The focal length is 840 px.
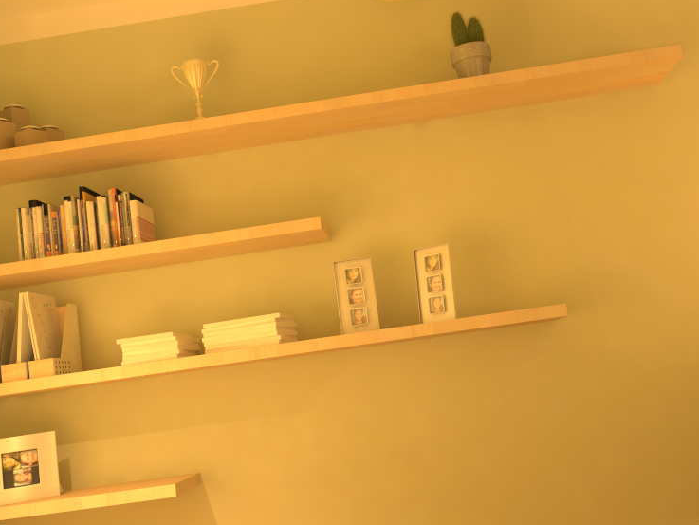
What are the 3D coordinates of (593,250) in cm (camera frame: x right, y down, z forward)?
(88, -4, 301)

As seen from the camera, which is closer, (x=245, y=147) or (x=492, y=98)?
(x=492, y=98)

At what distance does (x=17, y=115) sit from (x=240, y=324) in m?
1.18

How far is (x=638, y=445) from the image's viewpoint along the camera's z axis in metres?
2.92

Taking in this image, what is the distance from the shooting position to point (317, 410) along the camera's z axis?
304 centimetres

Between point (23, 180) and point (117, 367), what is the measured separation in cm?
91

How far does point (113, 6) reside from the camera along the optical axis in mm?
3299

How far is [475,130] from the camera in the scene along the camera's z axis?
3.11 m

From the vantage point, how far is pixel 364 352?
3.04 metres

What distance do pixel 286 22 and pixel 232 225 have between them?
2.67ft

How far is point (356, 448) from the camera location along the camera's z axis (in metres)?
3.01

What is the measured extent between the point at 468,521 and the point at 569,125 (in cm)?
147

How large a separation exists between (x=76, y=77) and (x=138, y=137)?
577 mm

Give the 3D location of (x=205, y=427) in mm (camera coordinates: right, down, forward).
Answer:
(-520, 596, 3066)

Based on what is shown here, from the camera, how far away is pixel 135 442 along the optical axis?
3082mm

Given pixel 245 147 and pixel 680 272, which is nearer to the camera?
pixel 680 272

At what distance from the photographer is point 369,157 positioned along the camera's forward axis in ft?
10.3

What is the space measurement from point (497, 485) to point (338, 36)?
69.0 inches

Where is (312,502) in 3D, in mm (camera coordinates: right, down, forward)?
(-130, 849, 2998)

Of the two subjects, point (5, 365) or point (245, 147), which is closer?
point (5, 365)

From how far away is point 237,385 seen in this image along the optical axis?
10.1ft
